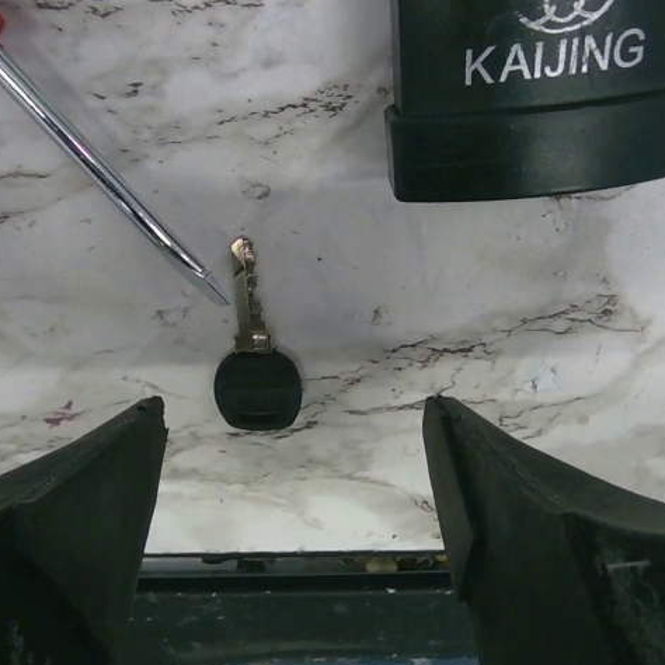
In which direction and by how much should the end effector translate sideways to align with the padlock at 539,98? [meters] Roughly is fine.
0.05 m right
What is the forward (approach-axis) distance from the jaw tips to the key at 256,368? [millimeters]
17 mm
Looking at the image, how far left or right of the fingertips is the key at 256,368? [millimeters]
13 mm left
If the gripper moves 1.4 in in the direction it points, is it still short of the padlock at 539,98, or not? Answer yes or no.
no
